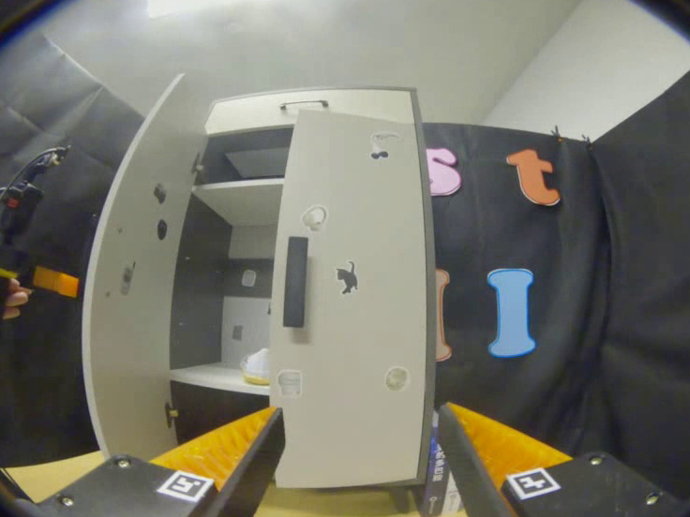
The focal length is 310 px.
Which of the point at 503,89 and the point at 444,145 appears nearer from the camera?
the point at 444,145

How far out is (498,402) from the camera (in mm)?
752

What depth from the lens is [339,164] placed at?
52.7 cm

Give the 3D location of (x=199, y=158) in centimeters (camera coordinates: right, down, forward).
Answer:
(-34.7, -27.7, 62.2)

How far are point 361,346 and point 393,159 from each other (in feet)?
1.289

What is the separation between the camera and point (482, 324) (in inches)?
32.57

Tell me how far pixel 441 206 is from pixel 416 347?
2.185 feet

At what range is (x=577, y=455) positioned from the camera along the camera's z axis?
2.056ft

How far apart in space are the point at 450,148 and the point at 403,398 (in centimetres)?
102.2

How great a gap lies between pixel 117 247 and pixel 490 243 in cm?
98.7

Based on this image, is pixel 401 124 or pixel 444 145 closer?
pixel 401 124

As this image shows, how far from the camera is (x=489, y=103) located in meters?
2.357

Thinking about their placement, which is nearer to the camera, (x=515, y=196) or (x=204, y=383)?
(x=204, y=383)

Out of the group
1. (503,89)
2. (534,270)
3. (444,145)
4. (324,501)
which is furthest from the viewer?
(503,89)

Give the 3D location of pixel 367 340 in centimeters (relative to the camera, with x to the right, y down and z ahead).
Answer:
(3.5, 14.3, 44.4)

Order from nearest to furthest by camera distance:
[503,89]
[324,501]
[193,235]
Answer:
[324,501] → [193,235] → [503,89]

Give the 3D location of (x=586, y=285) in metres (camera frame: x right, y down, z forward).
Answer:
(0.831, 0.081, 0.788)

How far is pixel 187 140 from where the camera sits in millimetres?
564

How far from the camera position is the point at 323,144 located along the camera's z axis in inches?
21.04

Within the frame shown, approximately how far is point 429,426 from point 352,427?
13.0 cm

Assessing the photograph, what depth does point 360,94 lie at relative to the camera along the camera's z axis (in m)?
0.667

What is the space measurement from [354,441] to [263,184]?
59.8 centimetres

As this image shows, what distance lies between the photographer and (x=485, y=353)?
801mm
